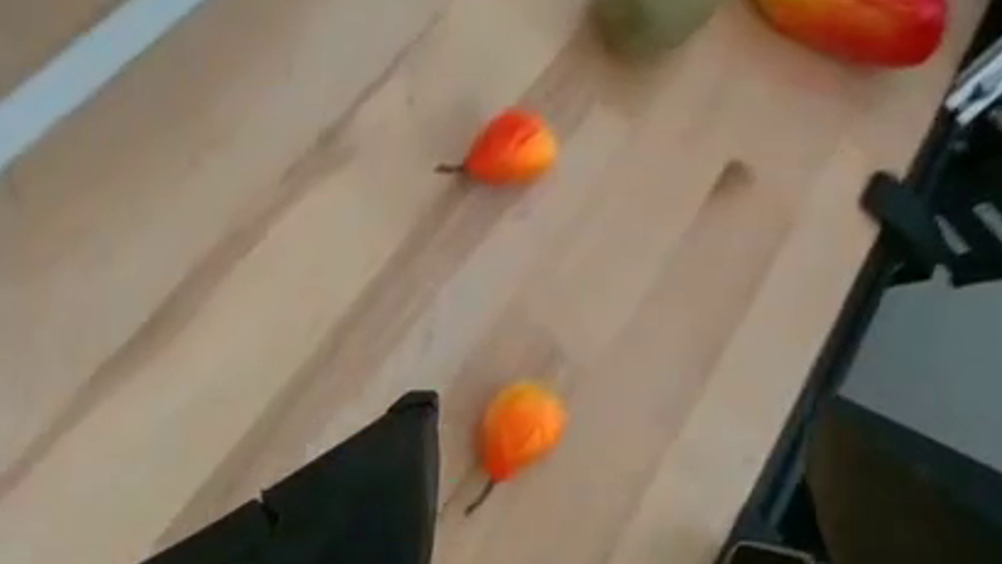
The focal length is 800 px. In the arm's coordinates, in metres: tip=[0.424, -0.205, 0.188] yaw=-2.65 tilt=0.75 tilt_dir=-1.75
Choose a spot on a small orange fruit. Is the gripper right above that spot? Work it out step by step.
Small orange fruit: at (510, 155)
Spot straight below the gripper: (302, 446)
Offset right in the image ≈ 0.062 m
Offset up in the image ≈ 0.106 m
Image right, in the arm's axes = (cos(yaw), sin(yaw)) = (cos(-2.65), sin(-2.65)) = (-0.882, -0.472)
Image up, in the arm's axes = (-sin(yaw), cos(yaw)) = (0.472, -0.882)
Move = offset right · image right + offset up · image up = 0.062 · (-0.882, -0.472) + 0.106 · (0.472, -0.882) = (-0.005, -0.123) m
Goal = tip + move = (0.424, -0.205) + (-0.005, -0.123) = (0.419, -0.328) m
Distance to move = √((-0.005)² + (-0.123)²) = 0.123 m
Lined up (within 0.02 m)? 0.123 ≥ 0.02, so no
